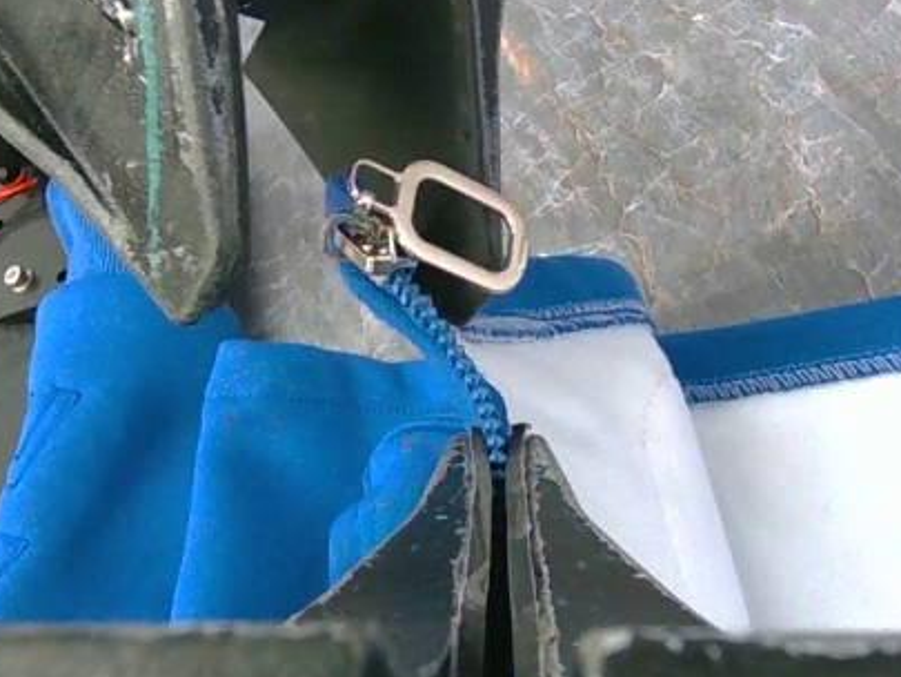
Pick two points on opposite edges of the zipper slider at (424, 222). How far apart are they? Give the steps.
Real span ≈ 3.1 cm
Edges: (341, 212), (527, 235)
Span in the image = sqrt((527 - 341)^2 + (235 - 212)^2) = 187 px
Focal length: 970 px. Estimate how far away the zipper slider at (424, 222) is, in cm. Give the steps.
Depth = focal length * real span / span in the image = 970 * 3.1 / 187 = 16.1 cm
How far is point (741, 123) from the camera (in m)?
0.313
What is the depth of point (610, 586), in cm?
8.7
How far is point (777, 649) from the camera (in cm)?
3.3
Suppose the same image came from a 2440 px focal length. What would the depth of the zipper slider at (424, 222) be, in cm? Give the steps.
Depth = focal length * real span / span in the image = 2440 * 3.1 / 187 = 40.4 cm
